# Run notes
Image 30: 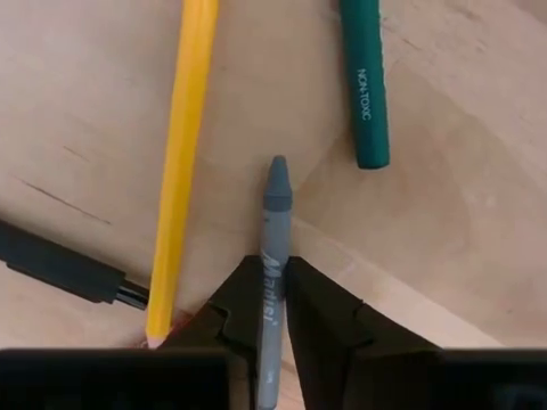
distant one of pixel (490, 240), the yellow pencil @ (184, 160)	pixel (490, 240)
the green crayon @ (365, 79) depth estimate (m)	0.086
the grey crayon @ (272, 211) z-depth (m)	0.099
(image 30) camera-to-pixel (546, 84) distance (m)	0.095
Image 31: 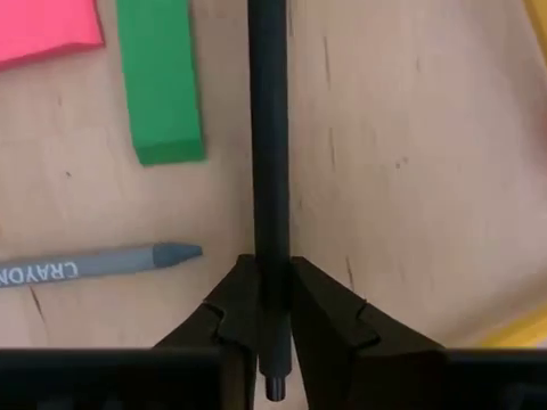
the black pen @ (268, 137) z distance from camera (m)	0.096
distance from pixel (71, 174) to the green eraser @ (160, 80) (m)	0.040
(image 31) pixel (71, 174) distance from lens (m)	0.108
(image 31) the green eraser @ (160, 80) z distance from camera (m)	0.102
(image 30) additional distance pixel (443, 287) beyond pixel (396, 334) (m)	0.051
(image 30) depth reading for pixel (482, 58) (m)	0.091
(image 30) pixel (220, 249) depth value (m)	0.106
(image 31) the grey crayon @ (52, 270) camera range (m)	0.107
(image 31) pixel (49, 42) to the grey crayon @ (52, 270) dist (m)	0.067
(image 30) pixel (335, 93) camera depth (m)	0.092
